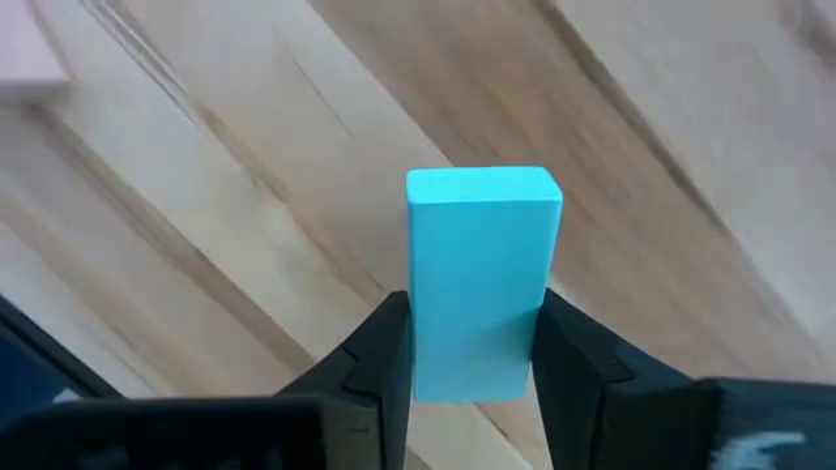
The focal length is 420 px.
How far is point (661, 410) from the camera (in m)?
0.051
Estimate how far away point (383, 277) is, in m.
0.142
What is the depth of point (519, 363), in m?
0.100
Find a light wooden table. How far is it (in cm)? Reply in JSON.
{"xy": [209, 170], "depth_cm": 13.7}
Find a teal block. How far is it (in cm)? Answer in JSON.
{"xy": [482, 282], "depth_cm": 8.8}
